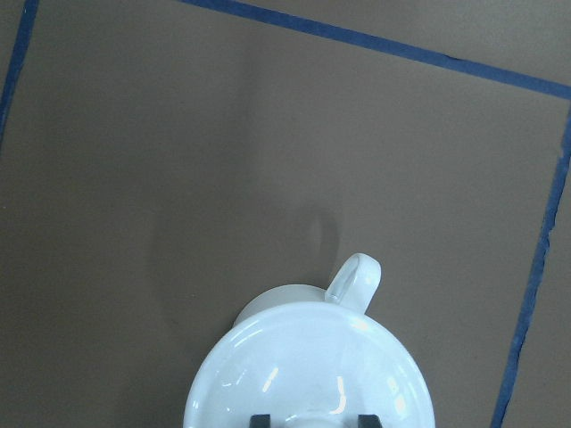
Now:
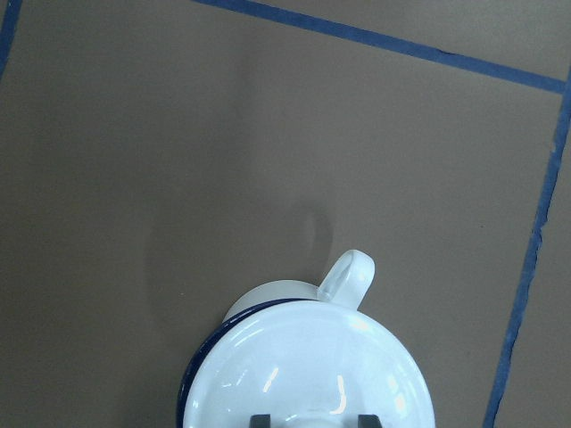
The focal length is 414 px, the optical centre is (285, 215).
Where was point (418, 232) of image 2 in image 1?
[426, 236]
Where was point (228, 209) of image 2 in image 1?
[237, 213]
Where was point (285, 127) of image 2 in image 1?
[294, 132]
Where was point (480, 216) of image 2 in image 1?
[487, 220]
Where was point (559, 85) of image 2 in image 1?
[567, 90]
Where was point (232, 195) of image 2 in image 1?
[241, 199]
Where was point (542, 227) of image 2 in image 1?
[549, 232]
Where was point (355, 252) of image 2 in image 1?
[361, 256]
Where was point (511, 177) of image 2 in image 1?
[519, 182]
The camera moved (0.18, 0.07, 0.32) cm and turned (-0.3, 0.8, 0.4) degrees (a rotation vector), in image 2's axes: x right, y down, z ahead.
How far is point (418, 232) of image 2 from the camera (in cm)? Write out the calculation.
Match in image 1: (426, 236)
Lens distortion: small
Without the rotation = (426, 236) rotated by (0.3, -0.8, -0.4) degrees = (420, 233)
Parallax in x = 420 − 418 = 2 px, too small to triangulate
Depth by eye ≈ 29.9 cm
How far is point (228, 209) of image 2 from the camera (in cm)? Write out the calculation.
Match in image 1: (237, 213)
Lens distortion: small
Without the rotation = (237, 213) rotated by (0.3, -0.8, -0.4) degrees = (231, 211)
Parallax in x = 231 − 228 = 3 px, too small to triangulate
Depth by eye ≈ 29.4 cm
